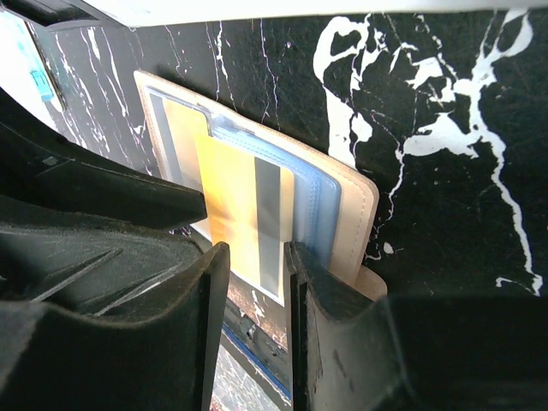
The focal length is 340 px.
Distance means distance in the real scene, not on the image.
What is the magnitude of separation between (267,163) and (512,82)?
8.3 centimetres

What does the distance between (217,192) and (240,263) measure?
4.5 cm

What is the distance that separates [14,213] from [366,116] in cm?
13.3

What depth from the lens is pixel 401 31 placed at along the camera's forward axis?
0.080 metres

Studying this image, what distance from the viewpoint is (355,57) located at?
0.092 m

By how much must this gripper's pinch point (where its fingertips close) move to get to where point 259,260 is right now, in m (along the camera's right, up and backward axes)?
(0.001, -0.010, -0.022)

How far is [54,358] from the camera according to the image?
0.115ft

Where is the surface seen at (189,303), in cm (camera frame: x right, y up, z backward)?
(-2.0, -2.2, -7.9)

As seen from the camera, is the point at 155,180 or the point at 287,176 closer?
the point at 287,176

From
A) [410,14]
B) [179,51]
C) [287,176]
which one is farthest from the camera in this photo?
[179,51]

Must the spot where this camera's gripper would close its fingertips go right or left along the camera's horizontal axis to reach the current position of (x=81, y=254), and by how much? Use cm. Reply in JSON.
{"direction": "left", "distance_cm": 7.3}

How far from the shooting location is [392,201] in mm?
106

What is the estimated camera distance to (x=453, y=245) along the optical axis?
0.097 m

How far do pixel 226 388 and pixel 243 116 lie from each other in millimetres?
496

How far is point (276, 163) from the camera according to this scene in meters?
0.129

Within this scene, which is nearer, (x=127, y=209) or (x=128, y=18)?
(x=128, y=18)

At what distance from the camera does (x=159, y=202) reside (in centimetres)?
17.7

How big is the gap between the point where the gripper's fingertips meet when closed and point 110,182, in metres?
0.082

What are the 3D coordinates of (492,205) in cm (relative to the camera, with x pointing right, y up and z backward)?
(5.4, 0.1, -8.3)

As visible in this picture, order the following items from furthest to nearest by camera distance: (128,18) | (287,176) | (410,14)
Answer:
(287,176)
(128,18)
(410,14)

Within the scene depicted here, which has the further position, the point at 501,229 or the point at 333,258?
the point at 333,258

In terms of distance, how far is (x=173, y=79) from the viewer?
17.5 cm

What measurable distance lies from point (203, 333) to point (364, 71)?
0.084 m

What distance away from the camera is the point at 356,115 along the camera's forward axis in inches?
3.98

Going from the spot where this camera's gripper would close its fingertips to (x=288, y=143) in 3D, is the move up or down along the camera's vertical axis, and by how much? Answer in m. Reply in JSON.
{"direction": "up", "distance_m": 0.041}

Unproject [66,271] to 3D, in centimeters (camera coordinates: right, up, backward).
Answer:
(-9.0, -2.7, -14.4)

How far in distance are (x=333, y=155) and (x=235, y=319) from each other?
0.778 ft
